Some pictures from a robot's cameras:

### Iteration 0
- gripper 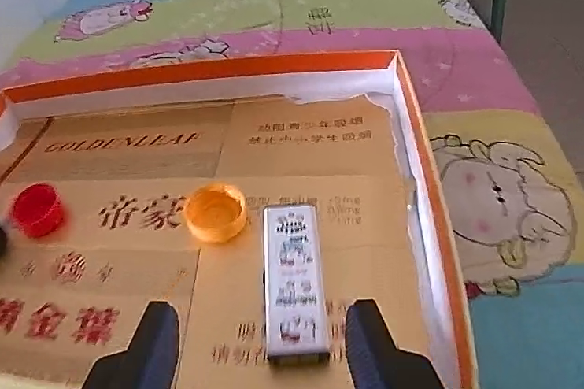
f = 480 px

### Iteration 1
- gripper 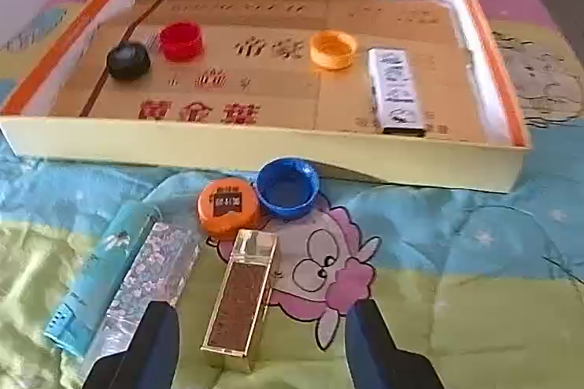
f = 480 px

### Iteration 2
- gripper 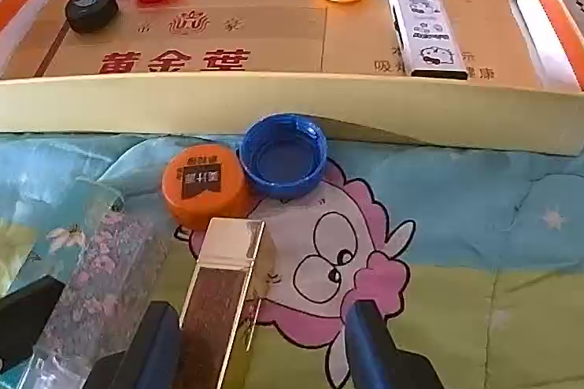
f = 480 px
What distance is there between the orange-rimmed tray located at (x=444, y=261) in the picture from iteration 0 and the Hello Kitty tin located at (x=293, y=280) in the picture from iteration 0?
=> 64mm
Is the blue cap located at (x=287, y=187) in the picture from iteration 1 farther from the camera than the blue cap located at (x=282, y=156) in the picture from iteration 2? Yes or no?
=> yes
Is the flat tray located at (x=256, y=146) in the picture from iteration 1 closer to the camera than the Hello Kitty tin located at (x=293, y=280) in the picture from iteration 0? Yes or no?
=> no
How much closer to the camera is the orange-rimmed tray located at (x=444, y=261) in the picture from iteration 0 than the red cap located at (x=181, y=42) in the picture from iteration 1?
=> 146mm
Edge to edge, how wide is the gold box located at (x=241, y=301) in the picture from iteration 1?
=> 20mm
